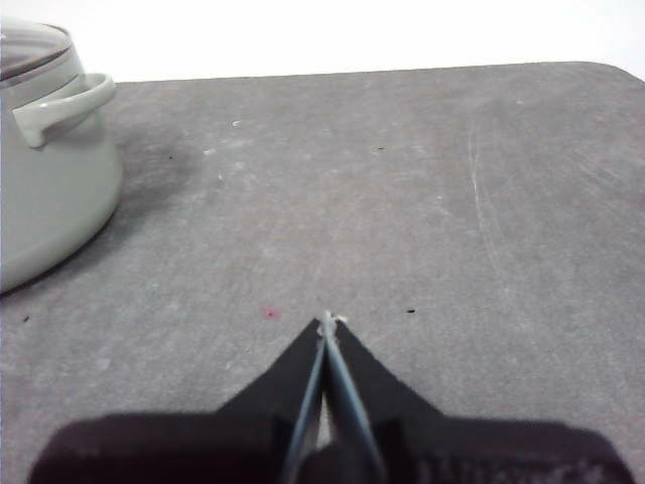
Prompt: distance camera the surface at column 573, row 264
Answer in cm. No need to be exact. Number only.
Response: 32

Prompt: distance camera the surface at column 315, row 332
Answer in cm. No need to be exact. Number only.
Response: 12

Prompt: distance camera the surface at column 236, row 239
Answer in cm. No need to be exact. Number only.
Response: 36

Prompt: distance camera the surface at column 460, row 227
Answer in cm. No need to be exact. Number only.
Response: 36

